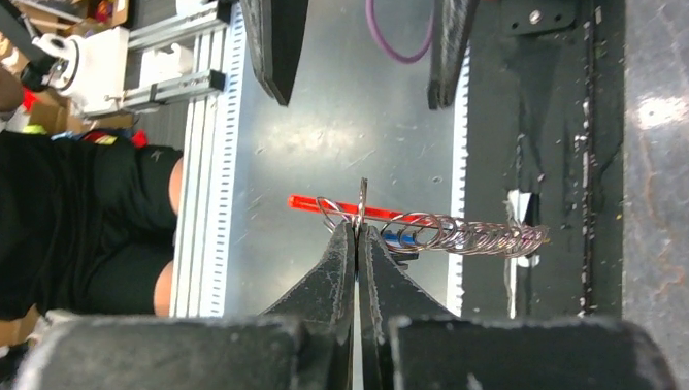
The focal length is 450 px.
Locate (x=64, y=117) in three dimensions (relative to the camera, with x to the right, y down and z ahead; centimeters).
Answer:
(-139.1, -38.9, 224.6)

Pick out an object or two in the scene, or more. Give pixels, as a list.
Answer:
- silvery coil (468,234)
- red strap (335,205)

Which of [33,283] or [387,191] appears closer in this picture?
[387,191]

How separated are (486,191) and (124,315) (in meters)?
0.72

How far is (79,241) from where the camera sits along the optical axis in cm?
87.1

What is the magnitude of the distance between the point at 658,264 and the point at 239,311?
498mm

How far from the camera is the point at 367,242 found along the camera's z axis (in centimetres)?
12.5

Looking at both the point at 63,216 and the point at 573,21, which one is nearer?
the point at 573,21

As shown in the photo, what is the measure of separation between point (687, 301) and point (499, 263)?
5.90 inches

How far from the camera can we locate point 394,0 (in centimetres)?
52.1

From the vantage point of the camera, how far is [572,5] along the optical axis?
399 mm

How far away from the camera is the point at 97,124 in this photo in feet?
7.25

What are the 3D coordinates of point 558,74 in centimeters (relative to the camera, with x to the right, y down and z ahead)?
(20.3, -11.4, 40.7)

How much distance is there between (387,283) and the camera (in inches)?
3.73

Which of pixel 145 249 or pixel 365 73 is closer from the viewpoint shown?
pixel 365 73

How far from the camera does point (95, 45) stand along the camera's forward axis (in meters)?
0.79

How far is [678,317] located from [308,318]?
0.39 metres

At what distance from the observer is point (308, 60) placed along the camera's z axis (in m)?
0.59
